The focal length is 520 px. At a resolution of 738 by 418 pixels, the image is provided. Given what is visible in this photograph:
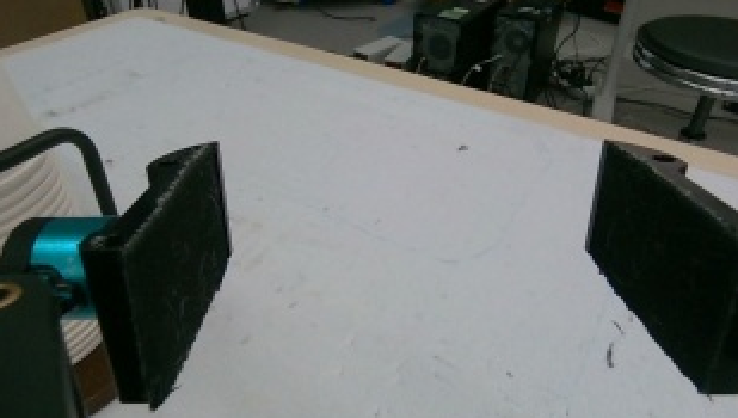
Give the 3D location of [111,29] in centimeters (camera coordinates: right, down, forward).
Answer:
(-33.6, -23.3, 66.8)

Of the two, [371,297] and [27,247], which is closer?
[27,247]

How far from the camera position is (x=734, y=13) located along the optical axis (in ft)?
4.943

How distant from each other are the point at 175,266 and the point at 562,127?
428 millimetres

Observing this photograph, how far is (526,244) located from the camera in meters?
0.333

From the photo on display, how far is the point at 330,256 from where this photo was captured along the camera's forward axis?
32.4 cm

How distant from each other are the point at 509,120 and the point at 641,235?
0.386 m

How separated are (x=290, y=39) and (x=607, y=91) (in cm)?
149.7

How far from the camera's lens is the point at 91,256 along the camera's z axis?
6.9 cm

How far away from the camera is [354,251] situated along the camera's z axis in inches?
12.91

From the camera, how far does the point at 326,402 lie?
0.808 feet

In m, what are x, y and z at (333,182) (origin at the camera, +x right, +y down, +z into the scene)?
(-0.027, -0.020, 0.388)

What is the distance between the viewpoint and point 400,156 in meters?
0.417

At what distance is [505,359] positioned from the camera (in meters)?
0.265

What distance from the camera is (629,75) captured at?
2053 millimetres

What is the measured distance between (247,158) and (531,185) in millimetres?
221

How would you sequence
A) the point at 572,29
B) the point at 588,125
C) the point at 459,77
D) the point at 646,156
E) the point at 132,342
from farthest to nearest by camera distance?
the point at 572,29, the point at 459,77, the point at 588,125, the point at 646,156, the point at 132,342

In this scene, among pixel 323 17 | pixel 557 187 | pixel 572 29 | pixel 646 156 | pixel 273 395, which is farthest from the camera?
pixel 323 17

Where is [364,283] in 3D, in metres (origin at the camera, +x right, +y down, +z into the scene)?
(-0.003, 0.044, 0.307)

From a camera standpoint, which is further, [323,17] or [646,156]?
[323,17]

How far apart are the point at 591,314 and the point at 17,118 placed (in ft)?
0.954

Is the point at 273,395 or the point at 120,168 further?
the point at 120,168

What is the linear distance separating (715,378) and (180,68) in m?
0.578
